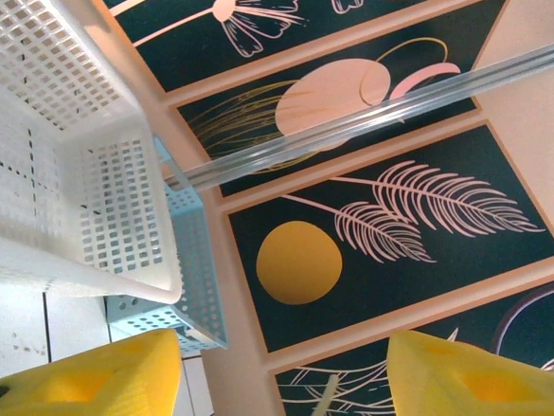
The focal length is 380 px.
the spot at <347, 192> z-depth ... 32 in
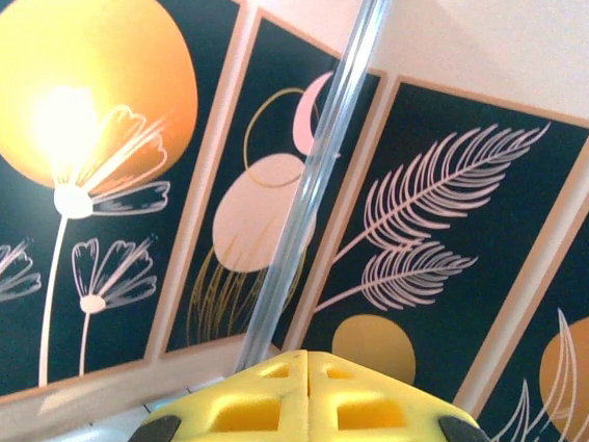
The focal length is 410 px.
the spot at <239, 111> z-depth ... 26 in
